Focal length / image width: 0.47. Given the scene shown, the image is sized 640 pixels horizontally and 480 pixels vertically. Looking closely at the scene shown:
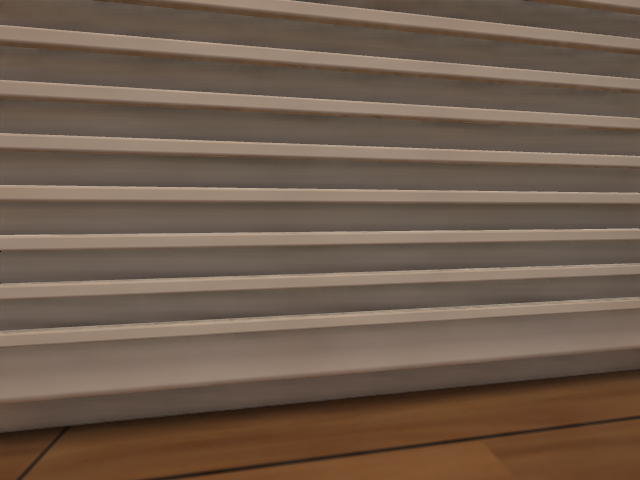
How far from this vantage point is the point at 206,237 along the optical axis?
0.961ft

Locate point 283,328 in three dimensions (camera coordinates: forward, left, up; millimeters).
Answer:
(313, 37, -89)

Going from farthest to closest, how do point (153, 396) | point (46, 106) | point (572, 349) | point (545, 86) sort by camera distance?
1. point (572, 349)
2. point (153, 396)
3. point (545, 86)
4. point (46, 106)

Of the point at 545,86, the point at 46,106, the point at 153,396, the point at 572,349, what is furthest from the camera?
the point at 572,349

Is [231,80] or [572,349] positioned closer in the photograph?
[231,80]

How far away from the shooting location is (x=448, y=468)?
305 mm

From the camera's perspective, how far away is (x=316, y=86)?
32.0cm

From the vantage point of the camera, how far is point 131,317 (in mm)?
312

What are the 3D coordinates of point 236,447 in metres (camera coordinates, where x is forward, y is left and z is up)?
(0.331, 0.089, -0.221)

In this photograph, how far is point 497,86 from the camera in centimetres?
35.3

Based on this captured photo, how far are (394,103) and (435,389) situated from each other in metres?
0.377

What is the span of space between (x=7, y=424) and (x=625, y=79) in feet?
2.613

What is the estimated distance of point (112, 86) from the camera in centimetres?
29.0

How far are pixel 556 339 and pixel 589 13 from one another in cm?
39.4

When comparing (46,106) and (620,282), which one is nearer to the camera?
(46,106)

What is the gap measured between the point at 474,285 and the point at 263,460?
301 millimetres

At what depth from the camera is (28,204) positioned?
0.288 metres

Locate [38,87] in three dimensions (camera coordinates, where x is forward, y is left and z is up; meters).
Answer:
(0.260, 0.235, 0.127)

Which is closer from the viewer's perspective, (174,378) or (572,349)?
(174,378)

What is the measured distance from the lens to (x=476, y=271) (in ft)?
1.125

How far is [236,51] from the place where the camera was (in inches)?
11.10

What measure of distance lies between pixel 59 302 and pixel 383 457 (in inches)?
14.03

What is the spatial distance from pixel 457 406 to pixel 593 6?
48.9 centimetres
